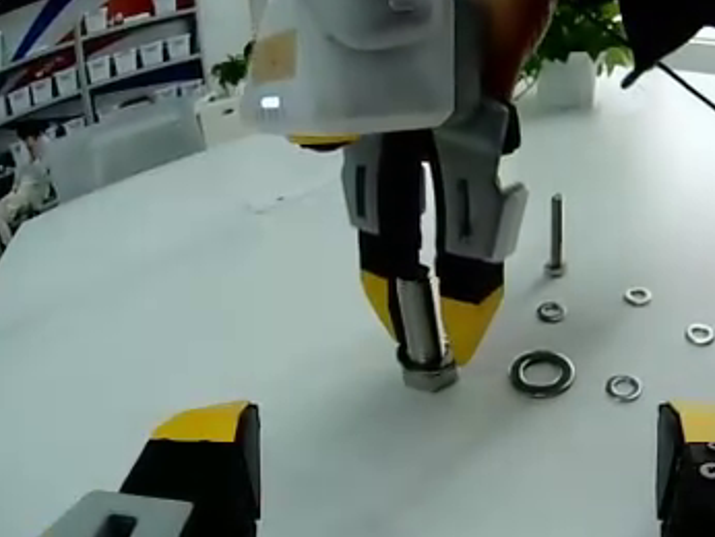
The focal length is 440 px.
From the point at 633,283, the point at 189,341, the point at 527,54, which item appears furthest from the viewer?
the point at 189,341

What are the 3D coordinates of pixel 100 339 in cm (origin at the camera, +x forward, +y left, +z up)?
(33.1, 22.6, -6.6)

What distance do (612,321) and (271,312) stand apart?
23.9 cm

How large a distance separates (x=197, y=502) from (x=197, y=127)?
1.191m

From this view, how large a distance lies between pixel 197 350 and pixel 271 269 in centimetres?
11.5

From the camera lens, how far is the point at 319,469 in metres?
0.195

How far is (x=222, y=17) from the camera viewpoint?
4.890 metres

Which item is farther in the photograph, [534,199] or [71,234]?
[71,234]

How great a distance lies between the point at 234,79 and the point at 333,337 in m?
3.290

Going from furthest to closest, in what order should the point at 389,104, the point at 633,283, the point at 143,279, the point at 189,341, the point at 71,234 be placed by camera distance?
the point at 71,234 > the point at 143,279 > the point at 189,341 > the point at 633,283 > the point at 389,104

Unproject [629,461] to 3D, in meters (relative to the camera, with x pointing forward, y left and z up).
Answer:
(0.153, -0.114, -0.091)

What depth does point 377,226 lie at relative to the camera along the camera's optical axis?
21.4 centimetres

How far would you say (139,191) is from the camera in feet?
2.565

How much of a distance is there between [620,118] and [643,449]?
743mm

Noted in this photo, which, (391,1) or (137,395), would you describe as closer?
(391,1)

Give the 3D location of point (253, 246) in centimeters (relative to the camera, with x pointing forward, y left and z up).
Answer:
(44.4, 10.8, 2.0)

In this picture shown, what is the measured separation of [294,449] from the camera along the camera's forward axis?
209 mm

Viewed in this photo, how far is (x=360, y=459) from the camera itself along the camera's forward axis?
197 millimetres

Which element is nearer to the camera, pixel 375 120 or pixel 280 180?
pixel 375 120

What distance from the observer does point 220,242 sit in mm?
470

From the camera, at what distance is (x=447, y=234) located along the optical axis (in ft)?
0.599

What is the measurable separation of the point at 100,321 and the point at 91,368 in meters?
0.075

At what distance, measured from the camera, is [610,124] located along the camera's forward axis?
652mm
